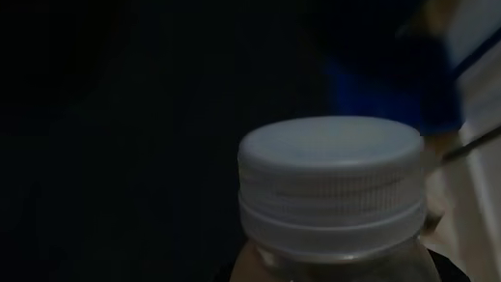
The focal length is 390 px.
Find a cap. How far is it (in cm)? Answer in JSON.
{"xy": [333, 184], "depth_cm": 6.0}
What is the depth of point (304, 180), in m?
0.061
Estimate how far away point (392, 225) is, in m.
0.064
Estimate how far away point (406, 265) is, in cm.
6.8
